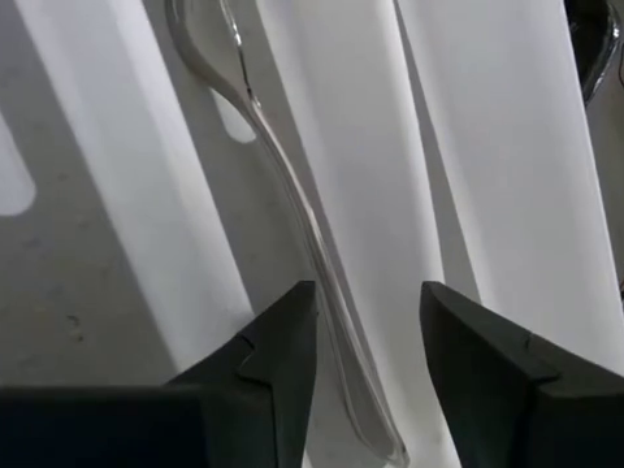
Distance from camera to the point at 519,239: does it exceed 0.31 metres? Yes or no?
No

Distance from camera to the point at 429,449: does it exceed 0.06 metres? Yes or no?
Yes

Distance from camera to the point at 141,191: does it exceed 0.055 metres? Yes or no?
Yes

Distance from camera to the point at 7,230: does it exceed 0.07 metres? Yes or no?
Yes

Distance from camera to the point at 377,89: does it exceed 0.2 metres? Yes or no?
No

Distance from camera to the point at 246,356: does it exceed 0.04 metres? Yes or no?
Yes

